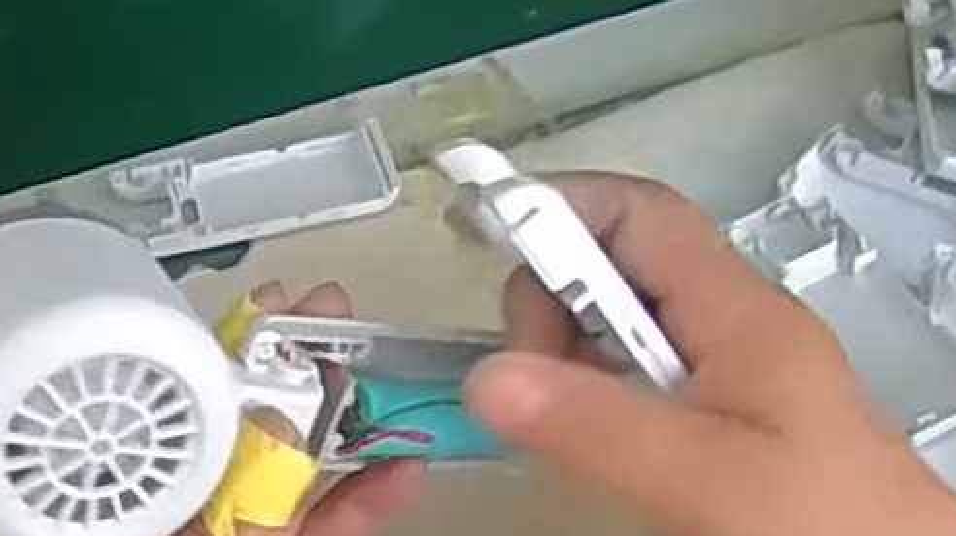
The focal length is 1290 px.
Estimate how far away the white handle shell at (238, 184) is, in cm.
49.5
